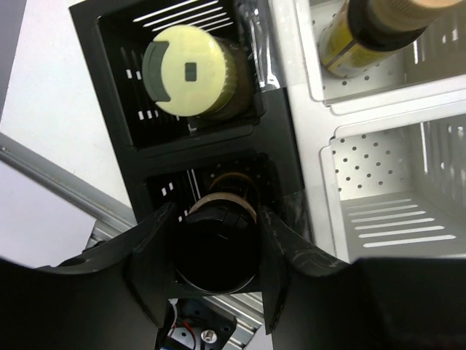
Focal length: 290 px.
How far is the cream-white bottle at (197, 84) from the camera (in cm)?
14.7
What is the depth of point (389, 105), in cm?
13.9
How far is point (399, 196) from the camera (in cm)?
23.9
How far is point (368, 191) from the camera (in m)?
0.254
